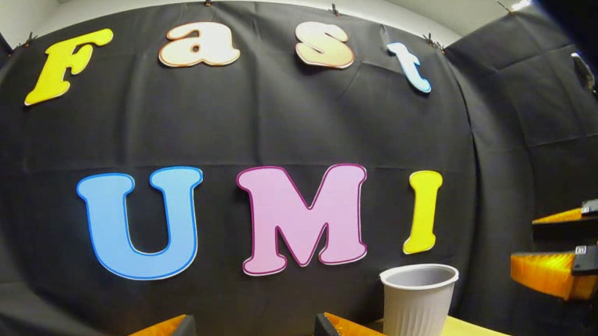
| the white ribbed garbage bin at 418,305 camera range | 511 millimetres |
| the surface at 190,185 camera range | 557 millimetres |
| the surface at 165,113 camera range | 580 millimetres |
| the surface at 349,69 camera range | 797 millimetres |
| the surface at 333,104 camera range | 737 millimetres |
